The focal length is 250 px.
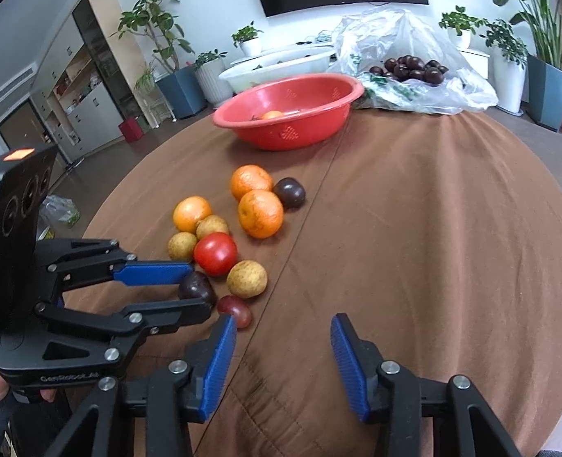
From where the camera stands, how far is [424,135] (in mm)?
254

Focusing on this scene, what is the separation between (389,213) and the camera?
18.6 cm

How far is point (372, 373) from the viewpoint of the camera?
0.07m

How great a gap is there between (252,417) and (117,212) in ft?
1.16

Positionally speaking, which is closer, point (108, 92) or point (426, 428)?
point (426, 428)

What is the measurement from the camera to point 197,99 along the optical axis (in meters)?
2.28

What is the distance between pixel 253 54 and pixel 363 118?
6.695ft

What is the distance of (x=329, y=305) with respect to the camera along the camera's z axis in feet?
0.48

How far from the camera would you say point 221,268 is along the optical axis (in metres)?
0.17

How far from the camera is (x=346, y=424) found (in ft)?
0.31

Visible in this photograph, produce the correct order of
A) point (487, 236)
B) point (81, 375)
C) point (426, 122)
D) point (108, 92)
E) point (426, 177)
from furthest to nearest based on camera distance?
point (108, 92)
point (426, 122)
point (426, 177)
point (487, 236)
point (81, 375)

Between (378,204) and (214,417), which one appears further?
(378,204)

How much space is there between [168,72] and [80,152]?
294.2cm

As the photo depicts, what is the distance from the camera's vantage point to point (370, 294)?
145 millimetres

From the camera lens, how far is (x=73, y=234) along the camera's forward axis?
146.3cm

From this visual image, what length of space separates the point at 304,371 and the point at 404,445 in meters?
0.09

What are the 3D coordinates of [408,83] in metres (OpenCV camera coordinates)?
(0.177, -0.211, 0.280)

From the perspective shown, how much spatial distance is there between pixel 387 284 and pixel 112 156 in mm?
3417

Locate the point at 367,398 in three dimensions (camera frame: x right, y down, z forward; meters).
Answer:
(0.026, 0.051, 0.060)

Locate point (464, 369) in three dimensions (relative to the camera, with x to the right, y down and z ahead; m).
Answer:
(0.102, 0.074, 0.094)

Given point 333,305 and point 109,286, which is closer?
point 333,305

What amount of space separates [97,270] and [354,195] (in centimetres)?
21.2

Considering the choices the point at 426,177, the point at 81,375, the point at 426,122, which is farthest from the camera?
the point at 426,122
